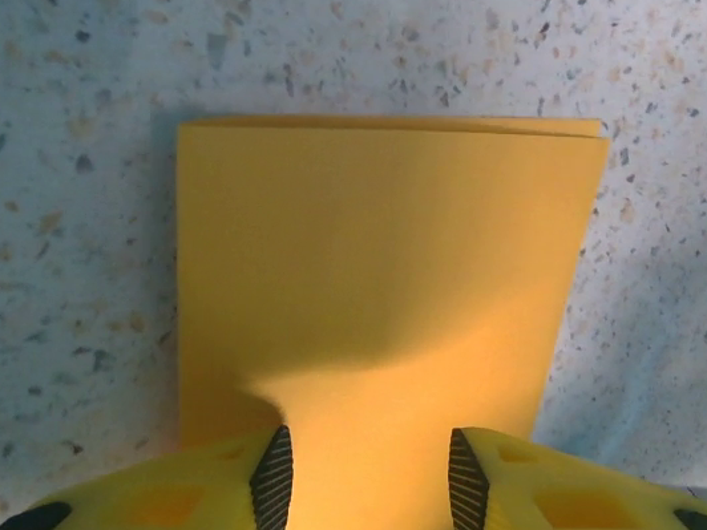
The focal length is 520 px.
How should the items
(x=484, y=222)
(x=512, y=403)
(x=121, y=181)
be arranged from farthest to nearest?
(x=512, y=403), (x=484, y=222), (x=121, y=181)

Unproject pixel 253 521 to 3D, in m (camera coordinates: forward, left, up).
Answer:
(0.069, 0.013, -0.034)

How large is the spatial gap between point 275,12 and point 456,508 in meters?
0.082

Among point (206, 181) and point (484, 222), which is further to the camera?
point (484, 222)

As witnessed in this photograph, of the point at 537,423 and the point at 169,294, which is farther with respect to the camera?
the point at 537,423

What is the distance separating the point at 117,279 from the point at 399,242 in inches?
1.85

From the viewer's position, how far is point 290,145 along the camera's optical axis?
0.251 ft

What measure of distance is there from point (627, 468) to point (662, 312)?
0.250 feet

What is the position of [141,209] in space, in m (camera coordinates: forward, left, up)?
(0.071, 0.029, 0.008)

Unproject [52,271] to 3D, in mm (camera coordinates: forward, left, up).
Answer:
(68, 40, -1)

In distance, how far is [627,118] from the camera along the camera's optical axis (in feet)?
0.391

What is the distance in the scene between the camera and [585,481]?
0.068 metres

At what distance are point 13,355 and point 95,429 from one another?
0.058 feet

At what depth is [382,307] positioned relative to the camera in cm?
9.9

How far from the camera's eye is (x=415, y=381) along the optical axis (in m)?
0.112

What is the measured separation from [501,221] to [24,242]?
8.4 cm

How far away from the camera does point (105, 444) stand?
0.269ft

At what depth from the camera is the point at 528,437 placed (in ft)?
0.486

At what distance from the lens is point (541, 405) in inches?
5.84

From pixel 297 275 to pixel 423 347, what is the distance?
0.120ft

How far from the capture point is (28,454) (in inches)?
3.00

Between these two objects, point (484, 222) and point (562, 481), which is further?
point (484, 222)

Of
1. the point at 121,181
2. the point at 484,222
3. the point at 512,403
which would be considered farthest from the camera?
the point at 512,403
